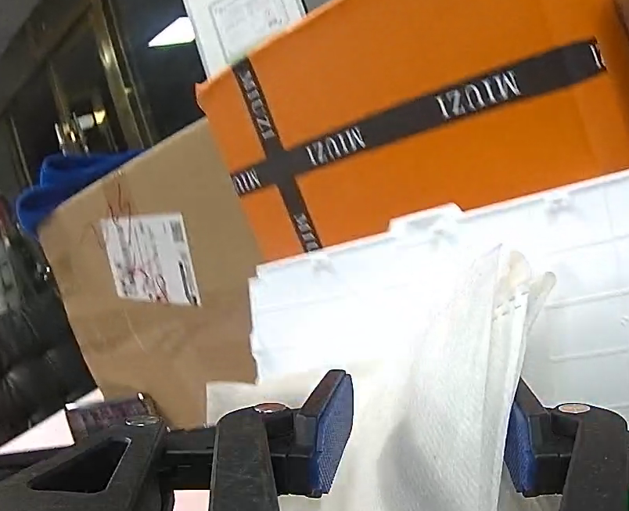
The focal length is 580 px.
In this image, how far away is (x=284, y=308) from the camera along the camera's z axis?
27.9 cm

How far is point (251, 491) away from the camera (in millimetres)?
74

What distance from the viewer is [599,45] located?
0.189m

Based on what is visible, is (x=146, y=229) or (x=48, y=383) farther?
(x=48, y=383)

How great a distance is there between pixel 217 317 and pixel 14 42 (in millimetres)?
4084

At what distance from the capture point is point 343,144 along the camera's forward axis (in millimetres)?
262

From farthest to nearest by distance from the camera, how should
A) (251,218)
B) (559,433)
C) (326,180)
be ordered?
(251,218), (326,180), (559,433)

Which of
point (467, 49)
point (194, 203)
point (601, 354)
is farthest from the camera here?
point (194, 203)

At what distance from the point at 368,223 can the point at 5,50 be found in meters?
4.396

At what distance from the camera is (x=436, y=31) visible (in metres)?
0.208

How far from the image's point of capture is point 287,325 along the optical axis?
10.90 inches

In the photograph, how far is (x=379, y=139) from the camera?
24.7cm

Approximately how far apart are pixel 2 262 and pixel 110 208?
441.4 centimetres

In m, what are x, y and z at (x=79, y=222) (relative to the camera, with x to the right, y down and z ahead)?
(-0.241, -0.032, 0.561)

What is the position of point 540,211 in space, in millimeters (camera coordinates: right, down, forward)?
(80, -16, 198)

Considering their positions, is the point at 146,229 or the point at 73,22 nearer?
the point at 146,229

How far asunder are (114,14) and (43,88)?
38.47 inches

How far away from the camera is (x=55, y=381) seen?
2023 millimetres

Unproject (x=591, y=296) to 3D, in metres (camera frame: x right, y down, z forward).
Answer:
(0.093, 0.014, 0.183)

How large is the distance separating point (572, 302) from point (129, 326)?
46.3 cm

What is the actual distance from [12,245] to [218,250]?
14.669 ft

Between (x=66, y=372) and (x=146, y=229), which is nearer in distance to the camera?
(x=146, y=229)

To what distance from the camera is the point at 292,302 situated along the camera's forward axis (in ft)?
0.905
